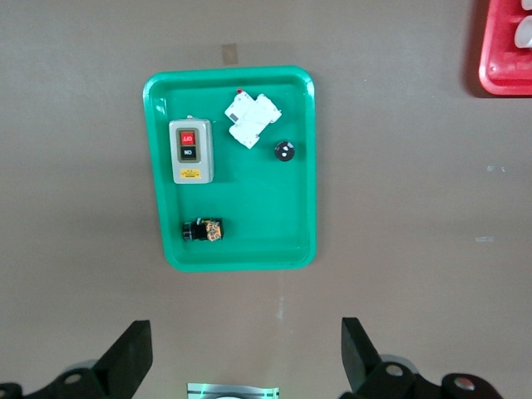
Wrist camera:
[INFO] true width of the green tray seen at (250, 241): 263 mm
[INFO] the counter seen at (284, 150) vs the green tray seen at (250, 241) farther: the green tray
